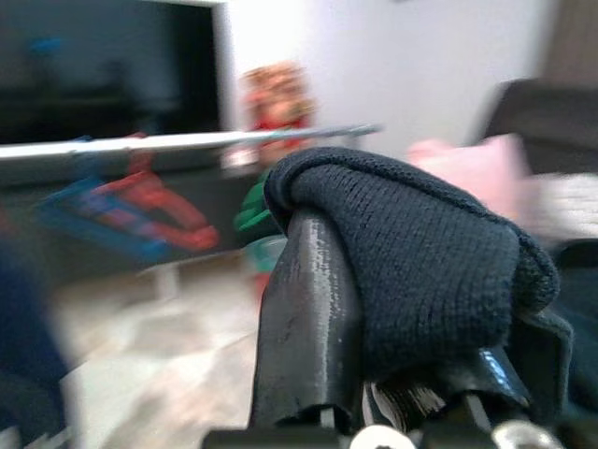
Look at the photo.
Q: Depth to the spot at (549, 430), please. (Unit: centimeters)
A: 7.0
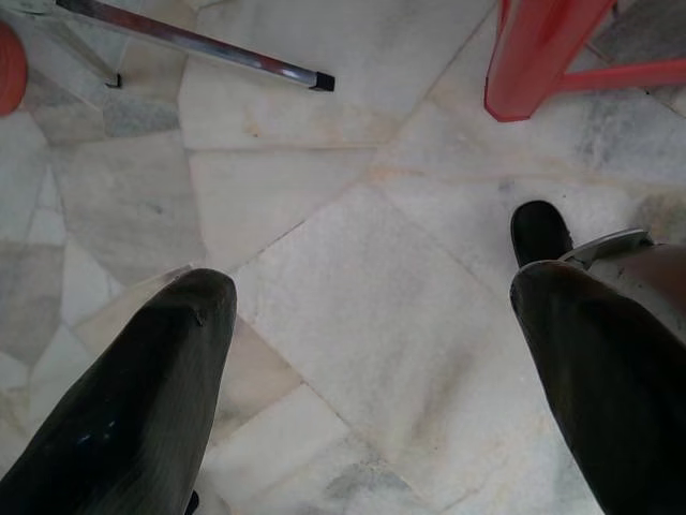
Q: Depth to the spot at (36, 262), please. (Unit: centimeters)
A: 86.4
